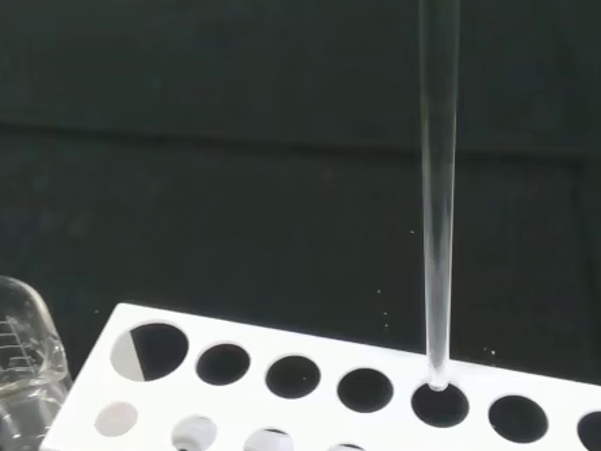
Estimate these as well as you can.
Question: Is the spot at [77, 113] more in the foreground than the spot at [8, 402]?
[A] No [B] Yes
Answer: [A]

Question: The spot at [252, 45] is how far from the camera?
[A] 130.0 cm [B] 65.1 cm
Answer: [B]

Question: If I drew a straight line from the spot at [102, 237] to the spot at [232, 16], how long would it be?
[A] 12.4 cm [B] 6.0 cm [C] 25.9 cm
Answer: [C]

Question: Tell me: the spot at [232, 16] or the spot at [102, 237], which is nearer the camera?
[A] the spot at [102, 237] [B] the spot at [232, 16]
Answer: [A]

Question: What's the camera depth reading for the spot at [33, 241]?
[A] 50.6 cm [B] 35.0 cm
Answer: [A]

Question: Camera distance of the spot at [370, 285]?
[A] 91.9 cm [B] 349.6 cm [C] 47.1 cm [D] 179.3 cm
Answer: [C]

